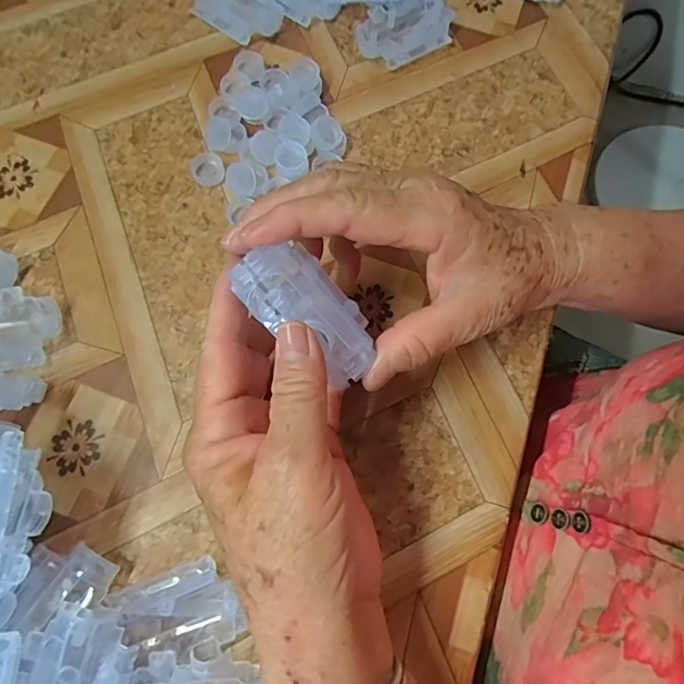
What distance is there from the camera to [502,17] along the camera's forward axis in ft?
1.250

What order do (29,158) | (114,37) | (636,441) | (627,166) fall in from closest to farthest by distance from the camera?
(636,441), (29,158), (114,37), (627,166)

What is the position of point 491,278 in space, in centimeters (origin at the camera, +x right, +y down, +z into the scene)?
(6.7, -2.9, 22.6)

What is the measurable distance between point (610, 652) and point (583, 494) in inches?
3.18

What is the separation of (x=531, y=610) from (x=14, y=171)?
0.396m

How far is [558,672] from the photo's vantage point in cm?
21.6

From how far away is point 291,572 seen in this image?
16.9cm

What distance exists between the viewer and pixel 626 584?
0.710ft

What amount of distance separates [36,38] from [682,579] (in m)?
0.494

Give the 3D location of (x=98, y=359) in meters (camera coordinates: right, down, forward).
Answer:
(-0.137, 0.010, 0.283)

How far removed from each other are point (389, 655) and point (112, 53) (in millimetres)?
406

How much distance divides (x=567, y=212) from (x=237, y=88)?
0.231 m

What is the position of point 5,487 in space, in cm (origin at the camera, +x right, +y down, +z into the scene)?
(-13.8, 6.0, 20.7)

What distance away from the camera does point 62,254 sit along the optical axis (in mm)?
304

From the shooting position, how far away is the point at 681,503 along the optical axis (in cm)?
21.1

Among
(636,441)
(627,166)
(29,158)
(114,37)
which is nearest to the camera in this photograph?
(636,441)

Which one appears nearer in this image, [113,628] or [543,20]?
[113,628]

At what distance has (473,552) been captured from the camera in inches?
9.96

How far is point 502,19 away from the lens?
380 millimetres

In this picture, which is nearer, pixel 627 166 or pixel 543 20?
pixel 543 20

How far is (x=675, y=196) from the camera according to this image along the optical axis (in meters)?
1.360

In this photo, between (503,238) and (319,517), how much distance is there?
0.471ft

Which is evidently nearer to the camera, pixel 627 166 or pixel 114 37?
pixel 114 37
